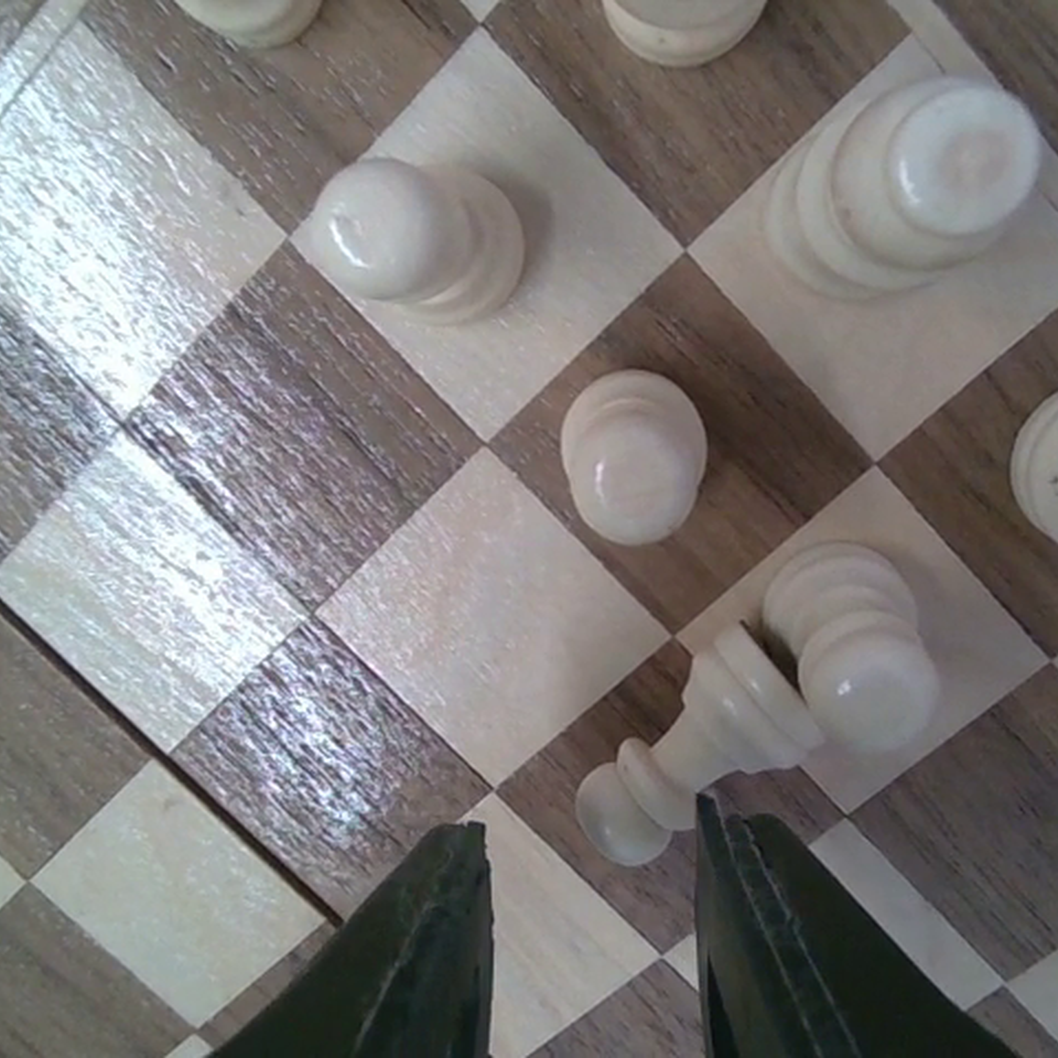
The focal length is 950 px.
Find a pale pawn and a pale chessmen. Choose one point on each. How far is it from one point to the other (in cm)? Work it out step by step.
Pale pawn: at (411, 232), depth ≈ 7.4 cm
Pale chessmen: at (902, 186), depth ≈ 5.7 cm
Offset across the image ≈ 3.3 cm
Depth offset = 7.4 − 5.7 = 1.7 cm
Total distance = √(offset across the image² + depth offset²) = √(3.3² + 1.7²) = 3.7 cm
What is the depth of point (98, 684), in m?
0.117
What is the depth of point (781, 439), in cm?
10.3
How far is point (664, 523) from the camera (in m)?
0.079
